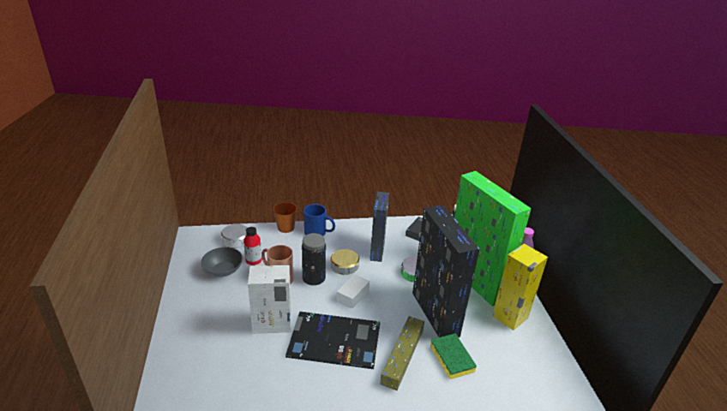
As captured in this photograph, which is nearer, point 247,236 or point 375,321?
point 375,321

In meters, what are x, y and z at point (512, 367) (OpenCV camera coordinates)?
(0.359, 0.392, 1.261)

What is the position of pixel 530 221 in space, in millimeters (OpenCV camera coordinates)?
(528, 50, 1653)

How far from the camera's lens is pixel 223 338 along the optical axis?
1.293 m

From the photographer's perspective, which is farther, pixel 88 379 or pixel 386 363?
pixel 386 363

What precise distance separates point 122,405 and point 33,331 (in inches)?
66.43

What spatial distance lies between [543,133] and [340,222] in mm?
690

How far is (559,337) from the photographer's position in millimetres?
1348

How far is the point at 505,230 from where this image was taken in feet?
4.286

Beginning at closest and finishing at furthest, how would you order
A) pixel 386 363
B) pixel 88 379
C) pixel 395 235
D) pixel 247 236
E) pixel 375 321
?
pixel 88 379, pixel 386 363, pixel 375 321, pixel 247 236, pixel 395 235

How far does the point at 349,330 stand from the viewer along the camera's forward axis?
4.338ft

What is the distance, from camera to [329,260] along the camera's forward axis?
5.120 feet

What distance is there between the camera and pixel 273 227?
5.531 feet

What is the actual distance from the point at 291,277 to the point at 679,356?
0.938m

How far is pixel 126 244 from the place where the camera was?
1.116 m

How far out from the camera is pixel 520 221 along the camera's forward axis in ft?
4.218

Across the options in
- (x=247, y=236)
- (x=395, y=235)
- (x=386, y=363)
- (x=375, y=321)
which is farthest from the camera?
(x=395, y=235)

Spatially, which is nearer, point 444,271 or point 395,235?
point 444,271

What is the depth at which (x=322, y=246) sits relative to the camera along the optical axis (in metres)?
1.402

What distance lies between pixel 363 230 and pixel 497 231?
499 millimetres

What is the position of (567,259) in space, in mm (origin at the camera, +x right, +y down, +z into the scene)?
(564, 148, 1440)

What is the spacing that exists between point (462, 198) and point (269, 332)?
619 millimetres

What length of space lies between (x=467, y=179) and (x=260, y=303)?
620 millimetres
